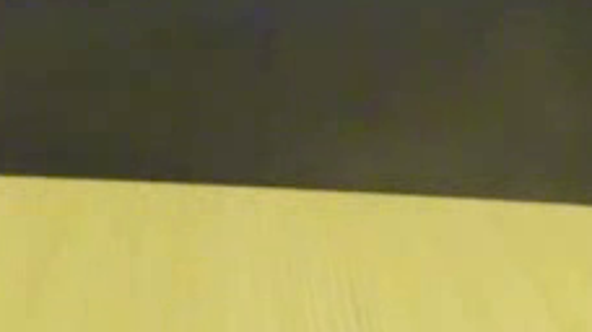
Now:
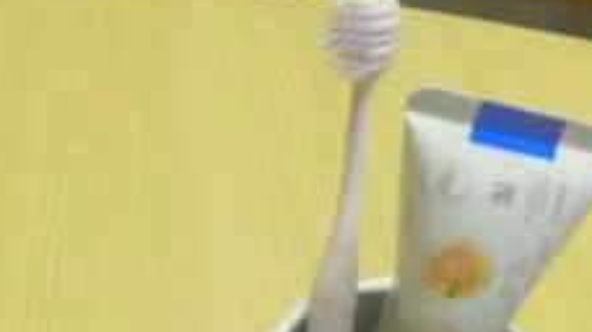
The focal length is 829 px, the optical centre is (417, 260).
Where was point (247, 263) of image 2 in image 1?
out of view
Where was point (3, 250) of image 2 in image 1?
out of view
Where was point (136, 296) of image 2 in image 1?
out of view
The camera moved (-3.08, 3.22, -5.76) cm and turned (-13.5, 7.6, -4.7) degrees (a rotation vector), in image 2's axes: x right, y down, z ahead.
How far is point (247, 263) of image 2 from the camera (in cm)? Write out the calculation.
In image 1: out of view, so can't triangulate
Depth ≈ 38.0 cm
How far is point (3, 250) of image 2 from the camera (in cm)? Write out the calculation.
In image 1: out of view, so can't triangulate
Depth ≈ 33.9 cm
